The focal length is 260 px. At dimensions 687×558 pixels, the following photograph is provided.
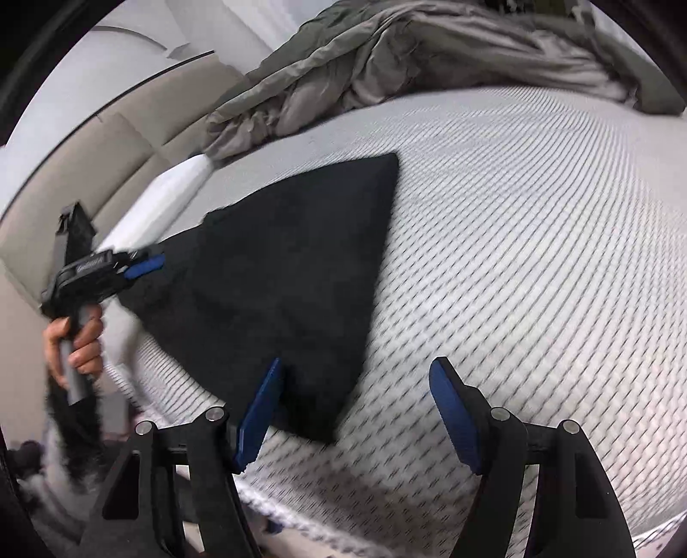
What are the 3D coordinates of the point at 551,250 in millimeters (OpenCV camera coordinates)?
(162, -32, 166)

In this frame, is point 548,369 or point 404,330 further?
point 404,330

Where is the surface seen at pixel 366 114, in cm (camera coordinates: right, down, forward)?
(3.5, -43.5, 54.3)

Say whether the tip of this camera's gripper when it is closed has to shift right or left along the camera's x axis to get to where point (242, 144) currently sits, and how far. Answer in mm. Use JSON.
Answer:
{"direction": "left", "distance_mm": 347}

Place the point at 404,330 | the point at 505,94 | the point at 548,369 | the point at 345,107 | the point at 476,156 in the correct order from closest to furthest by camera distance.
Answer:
the point at 548,369 < the point at 404,330 < the point at 476,156 < the point at 505,94 < the point at 345,107

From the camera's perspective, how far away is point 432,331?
6.78 inches

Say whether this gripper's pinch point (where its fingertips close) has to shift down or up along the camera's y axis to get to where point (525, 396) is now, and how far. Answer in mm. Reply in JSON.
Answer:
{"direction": "down", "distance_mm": 26}

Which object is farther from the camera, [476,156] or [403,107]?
[403,107]

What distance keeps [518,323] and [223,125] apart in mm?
887

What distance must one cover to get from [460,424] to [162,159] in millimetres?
1684

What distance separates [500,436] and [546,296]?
0.445ft

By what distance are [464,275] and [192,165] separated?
1.061 meters

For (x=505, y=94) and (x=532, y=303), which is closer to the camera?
(x=532, y=303)

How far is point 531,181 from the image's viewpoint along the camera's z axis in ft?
0.706

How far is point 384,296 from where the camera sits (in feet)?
0.675

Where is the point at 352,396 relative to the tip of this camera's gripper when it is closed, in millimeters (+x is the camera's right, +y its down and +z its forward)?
(-1, 34, 34)

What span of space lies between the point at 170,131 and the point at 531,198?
176.1 cm

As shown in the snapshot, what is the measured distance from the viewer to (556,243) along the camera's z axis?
6.56 inches

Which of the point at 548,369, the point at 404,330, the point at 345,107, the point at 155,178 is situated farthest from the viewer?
the point at 155,178

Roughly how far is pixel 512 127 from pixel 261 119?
642mm

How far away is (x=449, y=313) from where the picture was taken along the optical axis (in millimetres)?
175

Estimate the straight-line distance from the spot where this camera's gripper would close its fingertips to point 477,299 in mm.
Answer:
103

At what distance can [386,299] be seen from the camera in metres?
0.203

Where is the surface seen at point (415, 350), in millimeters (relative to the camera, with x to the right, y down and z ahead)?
(43, 41, 168)

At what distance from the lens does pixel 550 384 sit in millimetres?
117

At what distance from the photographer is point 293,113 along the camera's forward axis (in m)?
0.574

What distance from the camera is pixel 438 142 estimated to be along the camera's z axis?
1.081 feet
